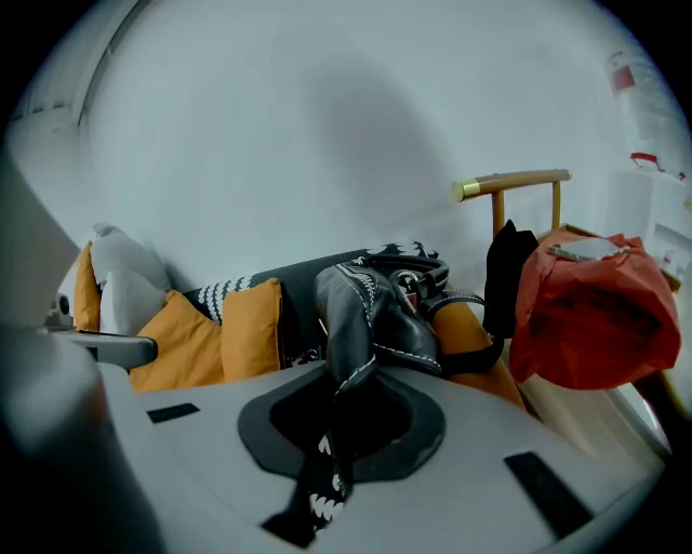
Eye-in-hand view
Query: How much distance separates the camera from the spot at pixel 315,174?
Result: 31.6 centimeters.
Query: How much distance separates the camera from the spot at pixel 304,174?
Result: 31.8 centimeters.
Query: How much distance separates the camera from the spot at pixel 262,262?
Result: 43.7 centimeters.
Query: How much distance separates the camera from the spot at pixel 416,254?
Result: 32.4 centimeters.
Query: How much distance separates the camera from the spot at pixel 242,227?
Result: 39.3 centimeters.
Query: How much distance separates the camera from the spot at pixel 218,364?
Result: 34.9 centimeters.
